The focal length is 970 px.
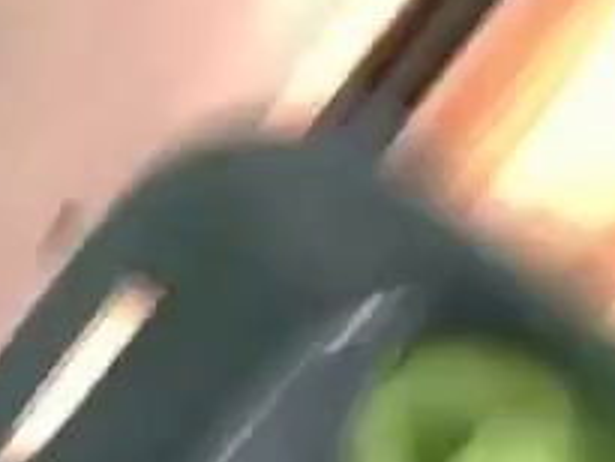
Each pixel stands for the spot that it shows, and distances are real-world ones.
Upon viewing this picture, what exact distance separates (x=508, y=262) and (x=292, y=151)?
59 mm

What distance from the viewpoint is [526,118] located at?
33.3cm

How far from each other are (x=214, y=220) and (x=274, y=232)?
19 mm

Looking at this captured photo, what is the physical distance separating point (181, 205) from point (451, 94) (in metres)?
0.13

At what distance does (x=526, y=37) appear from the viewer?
1.118 ft

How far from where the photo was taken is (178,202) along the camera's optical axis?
0.801ft

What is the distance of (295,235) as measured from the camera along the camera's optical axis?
26.6cm

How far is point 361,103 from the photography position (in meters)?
0.34

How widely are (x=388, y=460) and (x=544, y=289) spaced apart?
0.08m

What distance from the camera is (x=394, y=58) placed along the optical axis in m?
0.34

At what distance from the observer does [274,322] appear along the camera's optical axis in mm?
310

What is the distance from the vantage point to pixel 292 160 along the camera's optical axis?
236 millimetres

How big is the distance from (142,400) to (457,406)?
9.4 cm

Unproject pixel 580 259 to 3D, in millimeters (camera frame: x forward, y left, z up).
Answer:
(315, -87, -10)

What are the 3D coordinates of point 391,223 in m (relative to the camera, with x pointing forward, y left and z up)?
(0.261, -0.022, 0.001)

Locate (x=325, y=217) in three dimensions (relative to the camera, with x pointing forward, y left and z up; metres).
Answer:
(0.259, -0.004, 0.003)

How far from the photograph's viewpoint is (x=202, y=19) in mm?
1433

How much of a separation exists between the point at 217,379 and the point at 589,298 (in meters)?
0.12
